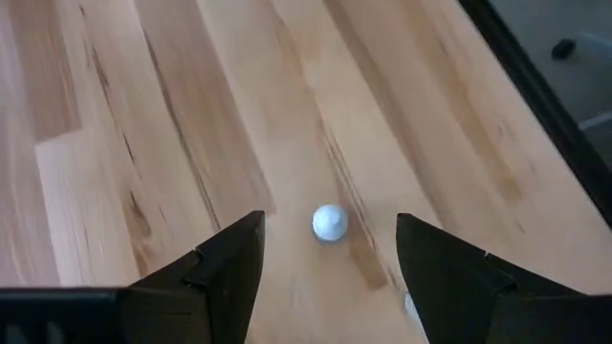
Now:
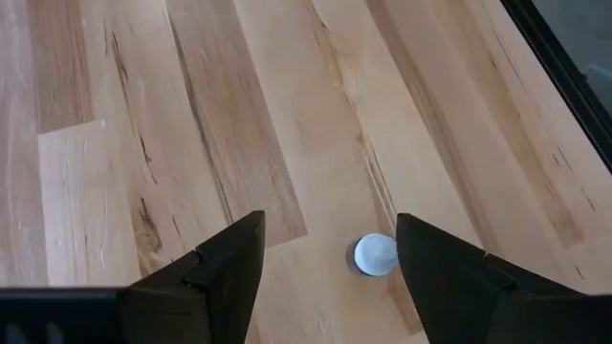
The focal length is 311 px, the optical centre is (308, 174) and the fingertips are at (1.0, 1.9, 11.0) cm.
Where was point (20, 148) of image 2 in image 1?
[20, 157]
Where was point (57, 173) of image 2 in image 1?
[55, 177]
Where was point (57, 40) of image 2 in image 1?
[43, 58]
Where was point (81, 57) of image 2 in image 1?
[66, 72]
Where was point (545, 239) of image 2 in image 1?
[491, 200]
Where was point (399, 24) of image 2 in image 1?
[352, 15]
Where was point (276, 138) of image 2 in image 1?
[245, 128]
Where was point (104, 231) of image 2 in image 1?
[100, 224]
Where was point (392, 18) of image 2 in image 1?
[346, 10]
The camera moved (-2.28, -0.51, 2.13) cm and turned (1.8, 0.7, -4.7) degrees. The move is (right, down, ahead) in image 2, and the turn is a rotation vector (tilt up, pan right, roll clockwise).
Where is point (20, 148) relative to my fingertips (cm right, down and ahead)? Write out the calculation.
In image 1: (20, 157)
Lens distortion: small
With the camera's turn undone = (20, 157) rotated by (-1.8, -0.7, 4.7) degrees = (16, 143)
Parallax in y = 143 - 148 = -5 px, too small to triangulate
Depth by eye ≈ 17.5 cm
Right of the camera ≈ -16.4 cm
Down from the camera ≈ -1.5 cm
Offset = (right, down, depth) - fingertips = (-16.4, -1.5, 17.5) - (1.0, 1.9, 11.0) = (-17.4, -3.4, 6.5) cm
Would closing now pinch that exact spot? no
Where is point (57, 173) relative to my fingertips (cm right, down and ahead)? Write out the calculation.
In image 1: (55, 177)
Lens distortion: small
With the camera's turn undone = (55, 177) rotated by (-1.8, -0.7, 4.7) degrees = (49, 166)
Parallax in x = 49 - 57 = -8 px, too small to triangulate
Depth by eye ≈ 17.2 cm
Right of the camera ≈ -14.1 cm
Down from the camera ≈ -0.1 cm
Offset = (right, down, depth) - fingertips = (-14.1, -0.1, 17.2) - (1.0, 1.9, 11.0) = (-15.1, -2.0, 6.2) cm
Would closing now pinch that exact spot? no
